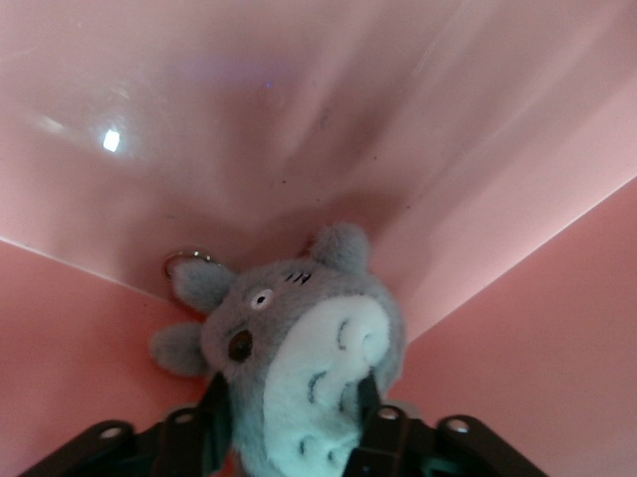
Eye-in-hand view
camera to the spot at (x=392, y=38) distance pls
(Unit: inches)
5in
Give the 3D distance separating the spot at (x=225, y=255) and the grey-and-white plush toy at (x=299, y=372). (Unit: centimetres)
7cm
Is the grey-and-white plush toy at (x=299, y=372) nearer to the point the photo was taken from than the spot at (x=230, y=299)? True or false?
true
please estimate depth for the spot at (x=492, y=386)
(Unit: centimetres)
19cm
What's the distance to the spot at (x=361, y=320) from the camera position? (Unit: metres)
0.14m
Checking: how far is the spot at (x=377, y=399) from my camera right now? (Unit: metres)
0.13m
